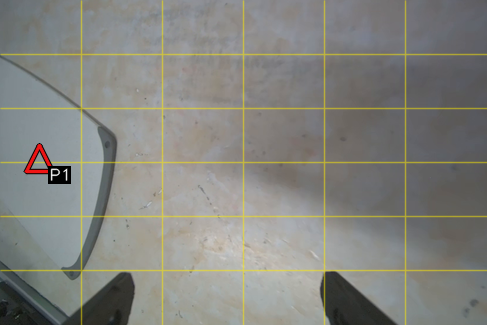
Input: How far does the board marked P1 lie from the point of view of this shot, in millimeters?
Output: Roughly 281 millimetres
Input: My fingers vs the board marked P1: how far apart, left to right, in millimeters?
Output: Left 268 millimetres
